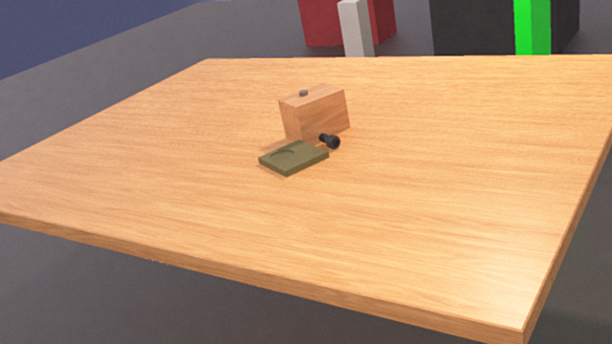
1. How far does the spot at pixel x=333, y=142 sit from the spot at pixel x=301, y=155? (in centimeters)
6 cm
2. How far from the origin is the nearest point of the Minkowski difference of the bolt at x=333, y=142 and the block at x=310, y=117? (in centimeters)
2 cm
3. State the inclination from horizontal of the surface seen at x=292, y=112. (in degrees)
89 deg
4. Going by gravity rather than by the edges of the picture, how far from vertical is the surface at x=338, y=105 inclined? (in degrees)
0 deg
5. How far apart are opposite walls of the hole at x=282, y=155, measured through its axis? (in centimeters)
4 cm
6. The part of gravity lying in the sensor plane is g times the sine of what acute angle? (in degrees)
65 deg
